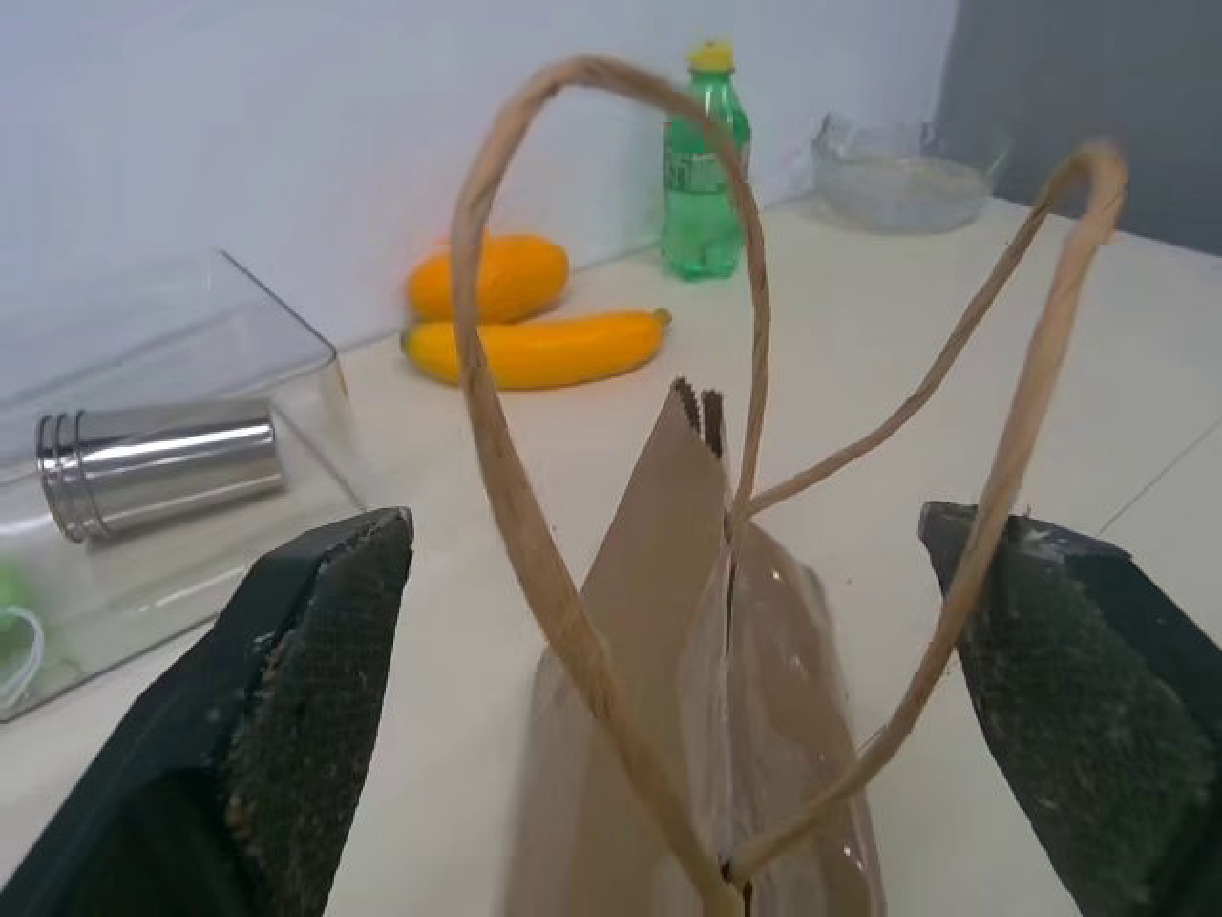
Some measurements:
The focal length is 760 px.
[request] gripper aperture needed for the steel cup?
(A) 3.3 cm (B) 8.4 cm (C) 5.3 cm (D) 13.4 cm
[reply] (C)
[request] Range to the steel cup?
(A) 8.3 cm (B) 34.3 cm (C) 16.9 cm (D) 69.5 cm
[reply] (B)
